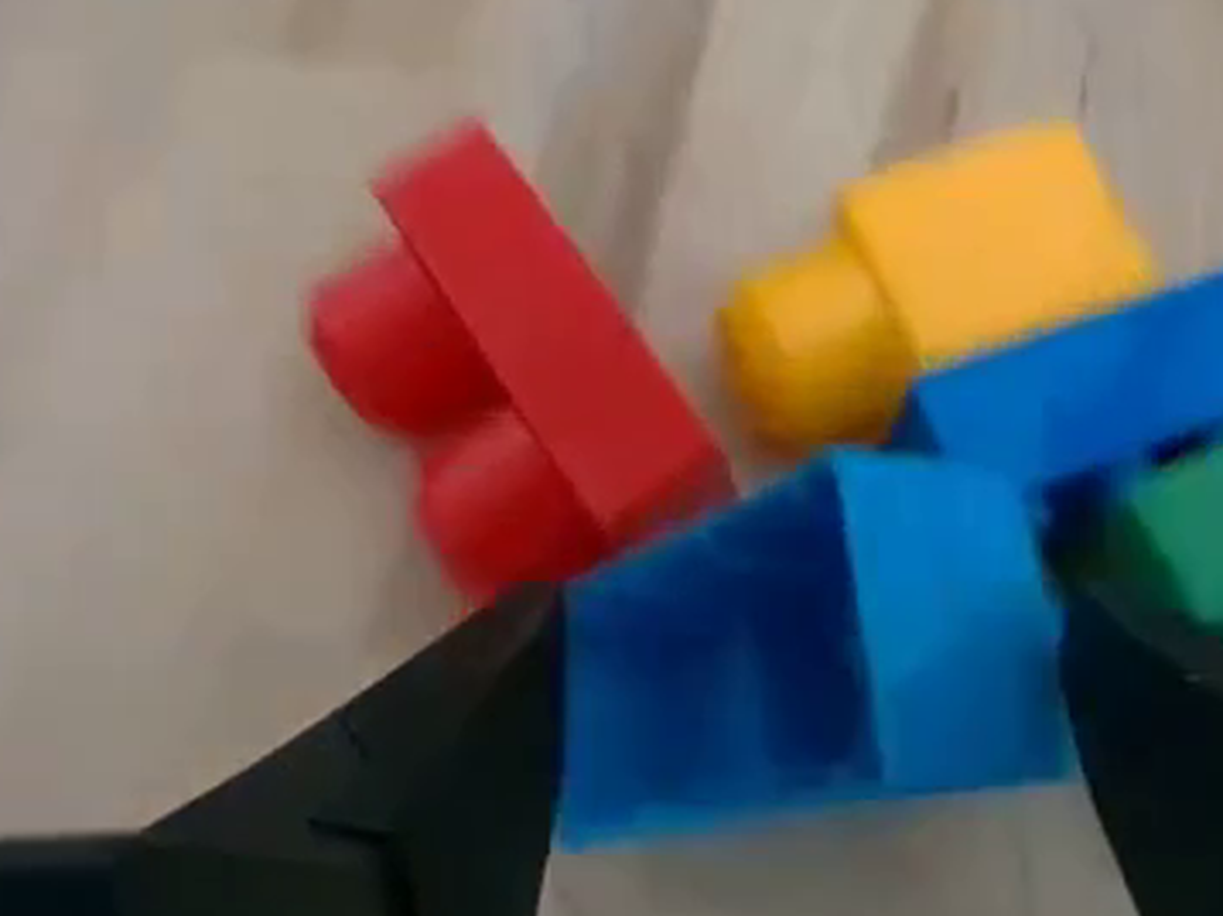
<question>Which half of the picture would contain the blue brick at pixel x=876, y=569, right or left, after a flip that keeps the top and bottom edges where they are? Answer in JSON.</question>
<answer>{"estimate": "left"}</answer>
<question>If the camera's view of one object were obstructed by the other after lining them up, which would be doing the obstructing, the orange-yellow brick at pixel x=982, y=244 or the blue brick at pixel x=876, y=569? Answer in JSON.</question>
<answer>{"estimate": "the blue brick"}</answer>
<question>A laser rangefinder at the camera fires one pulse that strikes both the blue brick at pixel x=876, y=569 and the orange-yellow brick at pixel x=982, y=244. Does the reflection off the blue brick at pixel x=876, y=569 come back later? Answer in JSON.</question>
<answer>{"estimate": "no"}</answer>
